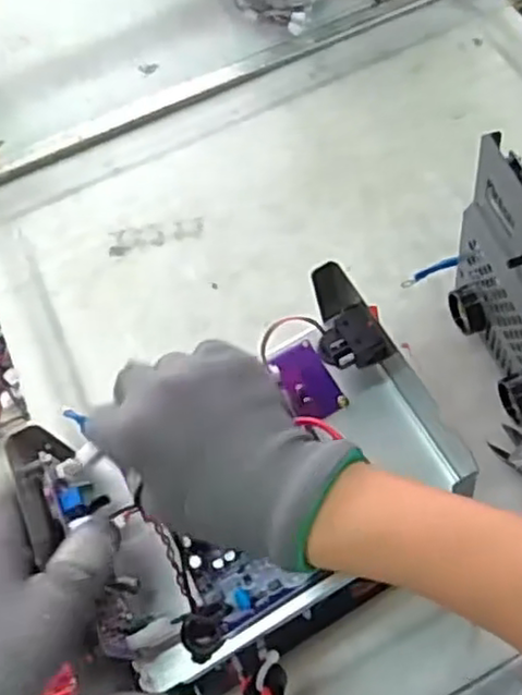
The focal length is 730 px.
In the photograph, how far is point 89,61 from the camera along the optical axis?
2.677 ft

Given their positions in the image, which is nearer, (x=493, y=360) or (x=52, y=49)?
(x=493, y=360)

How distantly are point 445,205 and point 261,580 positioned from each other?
0.389 metres

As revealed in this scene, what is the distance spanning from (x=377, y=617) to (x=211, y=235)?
14.51 inches

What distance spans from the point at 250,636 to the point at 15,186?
53.1 cm

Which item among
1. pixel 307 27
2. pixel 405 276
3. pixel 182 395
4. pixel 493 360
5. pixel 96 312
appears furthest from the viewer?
pixel 307 27

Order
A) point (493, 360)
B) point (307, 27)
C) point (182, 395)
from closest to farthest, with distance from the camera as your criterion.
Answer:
point (182, 395) < point (493, 360) < point (307, 27)

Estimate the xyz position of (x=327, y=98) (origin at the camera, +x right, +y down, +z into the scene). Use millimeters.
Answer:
(70, -251, 738)

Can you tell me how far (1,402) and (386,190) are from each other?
0.417 meters

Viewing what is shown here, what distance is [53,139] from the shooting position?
0.769 metres

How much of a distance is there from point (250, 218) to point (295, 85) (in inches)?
6.68

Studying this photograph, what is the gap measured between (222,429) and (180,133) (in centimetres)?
47.7

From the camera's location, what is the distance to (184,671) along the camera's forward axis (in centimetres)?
39.2

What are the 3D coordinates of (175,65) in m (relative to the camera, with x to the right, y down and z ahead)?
(-0.085, -0.295, 0.791)

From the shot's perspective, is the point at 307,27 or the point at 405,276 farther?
the point at 307,27

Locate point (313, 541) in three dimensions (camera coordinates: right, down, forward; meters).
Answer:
(0.025, 0.088, 0.328)

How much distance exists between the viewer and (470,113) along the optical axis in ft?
2.244

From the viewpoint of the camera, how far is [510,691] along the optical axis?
451 millimetres

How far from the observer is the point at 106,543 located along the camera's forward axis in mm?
365

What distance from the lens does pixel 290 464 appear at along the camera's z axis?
339 millimetres

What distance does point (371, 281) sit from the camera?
0.617 m

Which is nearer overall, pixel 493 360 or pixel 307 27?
pixel 493 360

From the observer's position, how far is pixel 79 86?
79.9 cm
